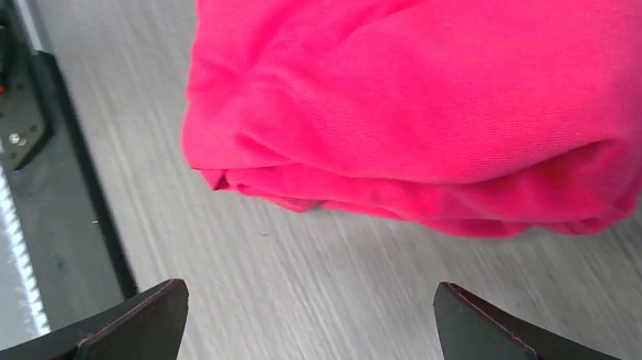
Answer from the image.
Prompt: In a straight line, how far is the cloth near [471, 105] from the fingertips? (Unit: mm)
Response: 78mm

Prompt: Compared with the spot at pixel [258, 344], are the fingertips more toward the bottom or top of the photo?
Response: top

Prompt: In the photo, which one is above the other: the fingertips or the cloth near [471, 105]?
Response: the cloth near [471, 105]

